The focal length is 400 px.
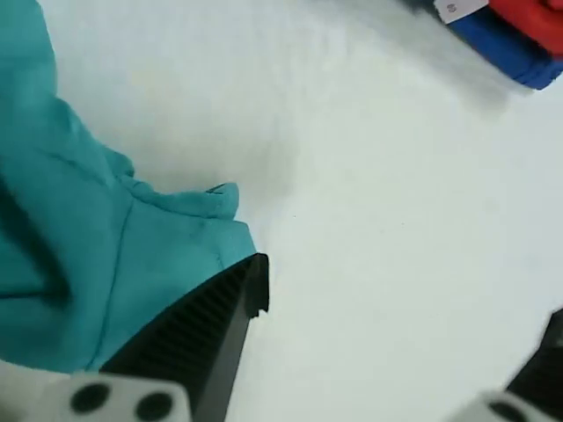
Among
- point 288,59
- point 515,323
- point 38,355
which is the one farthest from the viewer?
point 515,323

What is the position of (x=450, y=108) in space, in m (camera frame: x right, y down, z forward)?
(0.089, -0.049, 0.205)

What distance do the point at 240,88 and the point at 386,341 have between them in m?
0.143

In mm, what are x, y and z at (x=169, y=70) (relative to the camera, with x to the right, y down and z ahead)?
(-43, -53, 160)

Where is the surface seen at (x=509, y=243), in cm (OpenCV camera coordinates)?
(13.1, 2.1, 22.6)

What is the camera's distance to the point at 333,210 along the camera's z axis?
18.9 centimetres

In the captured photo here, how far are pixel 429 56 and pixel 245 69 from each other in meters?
0.094

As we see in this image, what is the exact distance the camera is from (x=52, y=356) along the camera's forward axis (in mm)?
141

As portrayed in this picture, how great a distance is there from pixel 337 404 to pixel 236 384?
0.054m

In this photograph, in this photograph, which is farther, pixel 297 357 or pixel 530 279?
pixel 530 279

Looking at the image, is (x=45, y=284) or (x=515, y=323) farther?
(x=515, y=323)

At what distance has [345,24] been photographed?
0.595 feet

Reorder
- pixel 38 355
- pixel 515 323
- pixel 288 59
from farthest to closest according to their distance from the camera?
pixel 515 323 > pixel 288 59 > pixel 38 355

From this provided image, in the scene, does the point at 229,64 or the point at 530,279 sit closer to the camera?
the point at 229,64

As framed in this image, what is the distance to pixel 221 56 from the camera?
165 millimetres

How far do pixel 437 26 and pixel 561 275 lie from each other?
0.549 feet

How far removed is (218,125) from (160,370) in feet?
0.357

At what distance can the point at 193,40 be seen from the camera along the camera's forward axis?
0.529 ft

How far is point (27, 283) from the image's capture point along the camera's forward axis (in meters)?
0.143

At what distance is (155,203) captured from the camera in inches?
6.28

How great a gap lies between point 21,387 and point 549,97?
293 mm

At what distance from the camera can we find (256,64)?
17.0cm

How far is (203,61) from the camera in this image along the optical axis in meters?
0.163
